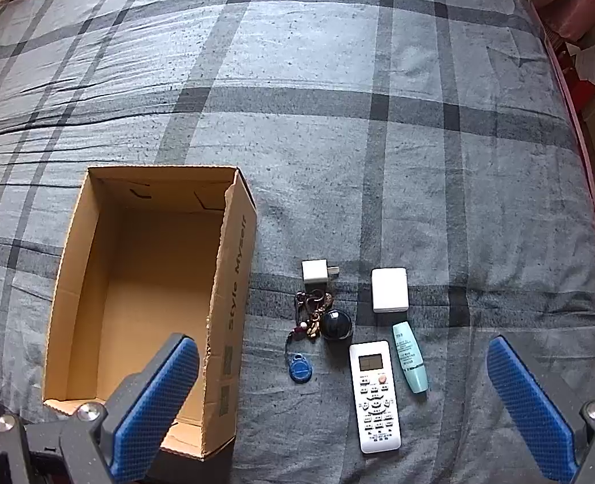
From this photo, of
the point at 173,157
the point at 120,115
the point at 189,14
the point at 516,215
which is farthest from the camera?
the point at 189,14

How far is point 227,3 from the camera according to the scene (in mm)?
616

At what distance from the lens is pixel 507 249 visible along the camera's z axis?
419 mm

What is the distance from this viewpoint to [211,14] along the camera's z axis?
611 mm

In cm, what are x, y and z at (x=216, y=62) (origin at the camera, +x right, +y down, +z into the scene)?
(-15.5, -31.7, 56.5)

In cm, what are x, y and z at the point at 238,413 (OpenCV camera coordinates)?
(-7.8, 20.8, 39.1)

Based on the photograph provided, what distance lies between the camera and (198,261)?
0.457 metres

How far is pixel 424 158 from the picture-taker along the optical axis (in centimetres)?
47.4

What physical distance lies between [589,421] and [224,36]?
72.0cm

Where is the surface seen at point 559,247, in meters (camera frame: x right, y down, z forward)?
(0.372, 0.010, 0.403)

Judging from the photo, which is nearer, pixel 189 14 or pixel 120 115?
pixel 120 115

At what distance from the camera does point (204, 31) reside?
1.959ft

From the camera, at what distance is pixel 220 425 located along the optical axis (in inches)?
13.06

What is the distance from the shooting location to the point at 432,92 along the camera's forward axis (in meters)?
0.510

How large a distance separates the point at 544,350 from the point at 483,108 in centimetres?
39.2

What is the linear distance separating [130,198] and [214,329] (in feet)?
0.824

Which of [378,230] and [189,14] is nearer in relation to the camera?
[378,230]

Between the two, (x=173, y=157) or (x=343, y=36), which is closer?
(x=173, y=157)

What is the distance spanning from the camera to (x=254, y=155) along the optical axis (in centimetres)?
49.8

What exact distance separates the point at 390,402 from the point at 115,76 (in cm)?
74.0

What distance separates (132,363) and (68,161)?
384mm

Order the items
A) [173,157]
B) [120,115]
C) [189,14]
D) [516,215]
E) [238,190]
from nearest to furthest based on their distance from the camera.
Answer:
[238,190] → [516,215] → [173,157] → [120,115] → [189,14]

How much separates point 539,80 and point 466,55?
5.94 inches
